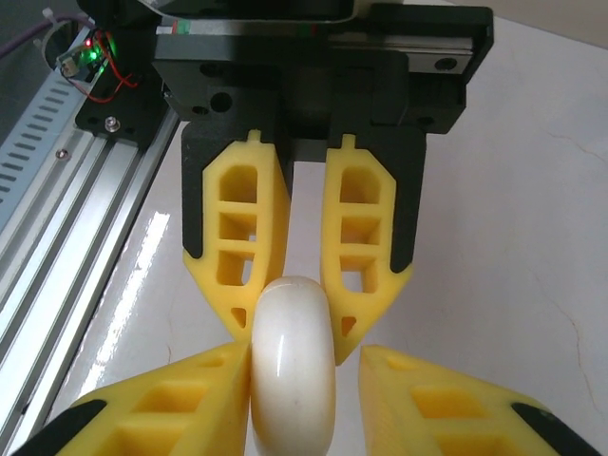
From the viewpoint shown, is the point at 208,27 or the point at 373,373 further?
the point at 208,27

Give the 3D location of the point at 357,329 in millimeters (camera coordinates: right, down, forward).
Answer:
(15, 28, 103)

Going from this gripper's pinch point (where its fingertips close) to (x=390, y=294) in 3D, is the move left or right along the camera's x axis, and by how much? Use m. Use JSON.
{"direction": "right", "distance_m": 0.023}

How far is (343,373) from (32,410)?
22.4cm

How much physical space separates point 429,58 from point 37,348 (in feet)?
1.04

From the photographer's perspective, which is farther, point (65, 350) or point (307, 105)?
point (65, 350)

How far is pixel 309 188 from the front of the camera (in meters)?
0.36

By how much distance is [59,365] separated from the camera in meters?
0.27

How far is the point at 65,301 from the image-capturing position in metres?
0.29

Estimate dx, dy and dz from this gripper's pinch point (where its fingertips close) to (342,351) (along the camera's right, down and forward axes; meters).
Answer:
(0.010, 0.001, 0.010)

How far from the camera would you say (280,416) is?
76mm

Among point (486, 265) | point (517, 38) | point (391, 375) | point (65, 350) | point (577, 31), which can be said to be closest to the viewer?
point (391, 375)

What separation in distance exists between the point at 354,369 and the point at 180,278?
16.0 centimetres

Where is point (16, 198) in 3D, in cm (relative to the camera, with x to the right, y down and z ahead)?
(-24.1, -2.5, 31.2)

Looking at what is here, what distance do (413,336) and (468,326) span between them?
2.10 inches

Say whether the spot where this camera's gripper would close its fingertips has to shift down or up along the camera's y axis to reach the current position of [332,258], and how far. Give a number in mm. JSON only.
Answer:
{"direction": "up", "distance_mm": 25}

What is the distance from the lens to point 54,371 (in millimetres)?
269

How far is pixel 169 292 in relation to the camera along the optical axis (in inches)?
11.85

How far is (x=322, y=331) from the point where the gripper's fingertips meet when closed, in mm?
16

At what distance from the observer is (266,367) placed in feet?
0.26

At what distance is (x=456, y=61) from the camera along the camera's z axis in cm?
10.7

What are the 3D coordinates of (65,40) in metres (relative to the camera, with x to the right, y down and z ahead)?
(-0.247, -0.195, 0.384)

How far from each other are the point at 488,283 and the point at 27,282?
1.289 ft

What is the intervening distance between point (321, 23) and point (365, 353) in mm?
85

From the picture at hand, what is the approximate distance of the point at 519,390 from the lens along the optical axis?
0.31 meters

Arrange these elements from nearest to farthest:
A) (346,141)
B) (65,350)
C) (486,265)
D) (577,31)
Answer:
(346,141) → (65,350) → (486,265) → (577,31)

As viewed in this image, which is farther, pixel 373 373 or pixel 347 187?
pixel 347 187
